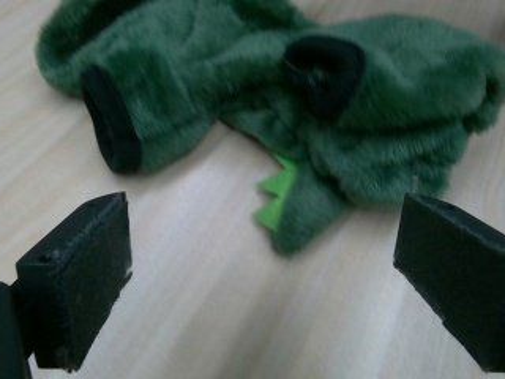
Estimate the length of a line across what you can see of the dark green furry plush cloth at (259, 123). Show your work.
Real size ≈ 16.5 cm
Endpoints: (86, 102), (463, 148)
Size in pixels = √((463 - 86)² + (148 - 102)²) = 380 px
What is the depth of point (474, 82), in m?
0.124
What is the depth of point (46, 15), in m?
0.238
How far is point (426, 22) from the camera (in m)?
0.146
